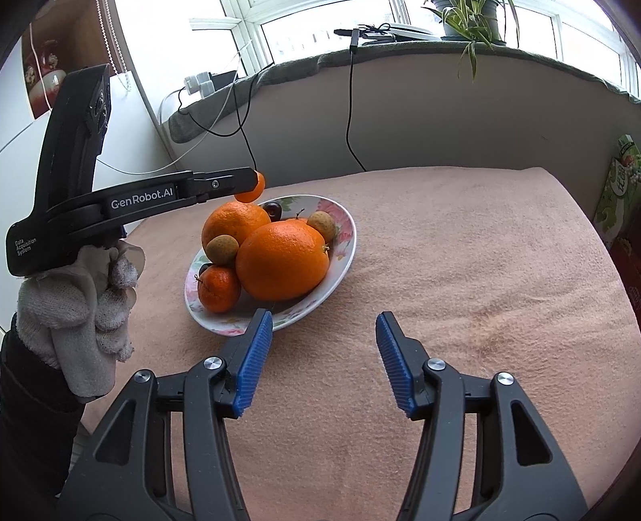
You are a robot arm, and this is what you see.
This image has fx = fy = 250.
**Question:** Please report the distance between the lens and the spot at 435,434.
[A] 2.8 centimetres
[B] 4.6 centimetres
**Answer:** B

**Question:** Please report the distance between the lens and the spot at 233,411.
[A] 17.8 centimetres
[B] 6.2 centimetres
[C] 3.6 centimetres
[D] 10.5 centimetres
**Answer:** B

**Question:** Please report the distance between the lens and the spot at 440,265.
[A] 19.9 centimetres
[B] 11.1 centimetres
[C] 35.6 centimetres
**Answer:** A

